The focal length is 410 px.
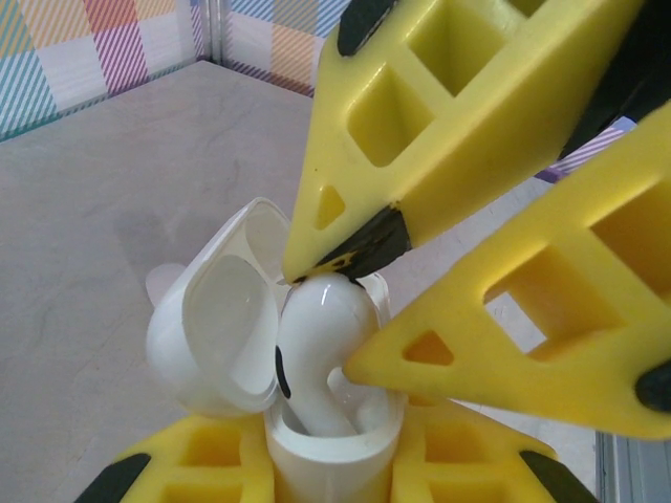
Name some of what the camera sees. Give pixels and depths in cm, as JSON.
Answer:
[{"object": "glossy white pebble-shaped charging case", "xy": [325, 461], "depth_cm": 5.2}, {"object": "small white plastic earbud", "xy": [320, 346], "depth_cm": 5.8}]

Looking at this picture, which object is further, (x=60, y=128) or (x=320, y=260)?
(x=60, y=128)

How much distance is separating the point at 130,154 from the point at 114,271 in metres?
0.20

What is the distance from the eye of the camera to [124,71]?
65.2 centimetres

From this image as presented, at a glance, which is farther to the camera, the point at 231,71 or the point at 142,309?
the point at 231,71

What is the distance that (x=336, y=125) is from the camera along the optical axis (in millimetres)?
58

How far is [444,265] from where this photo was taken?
17.77 inches

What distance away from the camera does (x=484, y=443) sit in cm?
6.3

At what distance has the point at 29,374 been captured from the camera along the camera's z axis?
304 millimetres

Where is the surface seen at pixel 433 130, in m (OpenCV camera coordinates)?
(0.013, -0.015, 0.051)

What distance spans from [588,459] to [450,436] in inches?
13.23

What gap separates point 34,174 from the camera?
18.37 inches

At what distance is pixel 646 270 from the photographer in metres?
0.05

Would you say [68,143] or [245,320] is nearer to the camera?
[245,320]

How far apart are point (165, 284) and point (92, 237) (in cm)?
12.4

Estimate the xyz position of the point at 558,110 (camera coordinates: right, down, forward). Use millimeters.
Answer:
(35, -22, 62)

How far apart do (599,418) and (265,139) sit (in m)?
0.59

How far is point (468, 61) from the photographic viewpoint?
0.188ft
